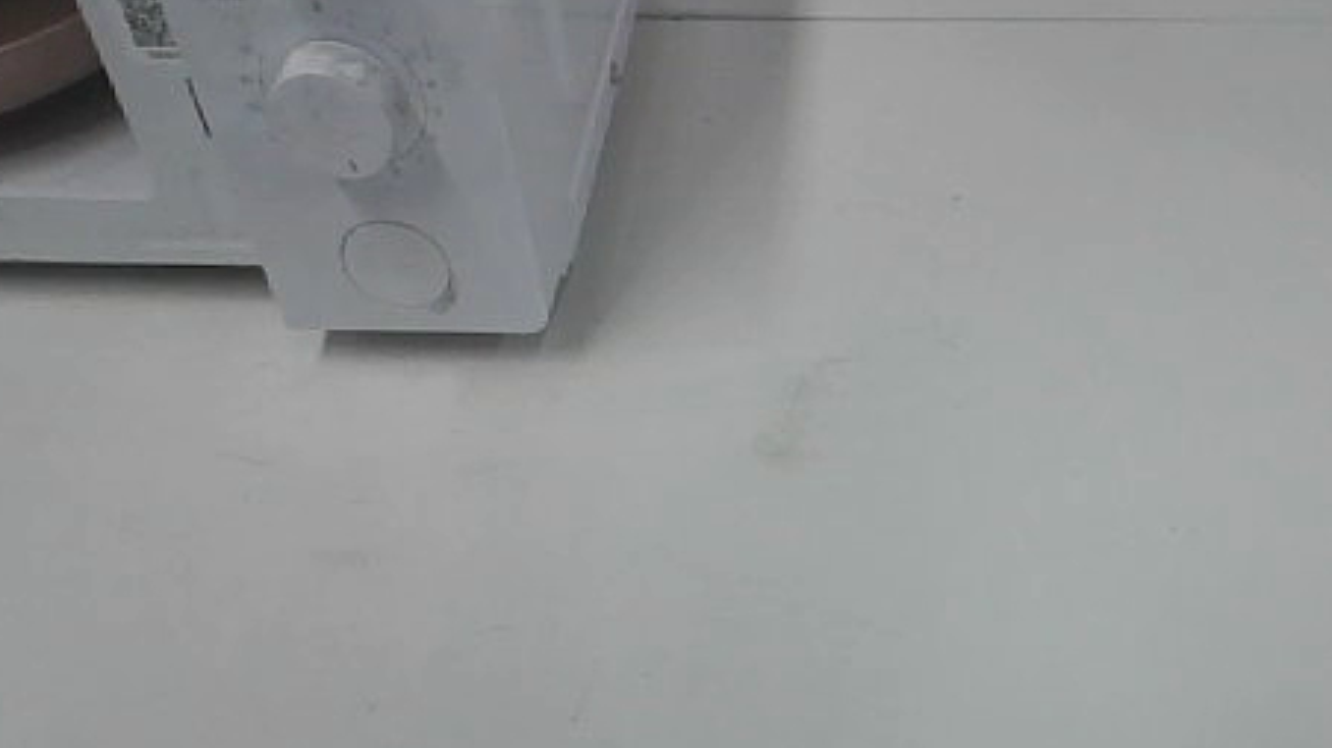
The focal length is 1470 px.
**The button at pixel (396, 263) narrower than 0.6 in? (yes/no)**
no

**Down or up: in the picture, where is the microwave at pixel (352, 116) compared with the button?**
up

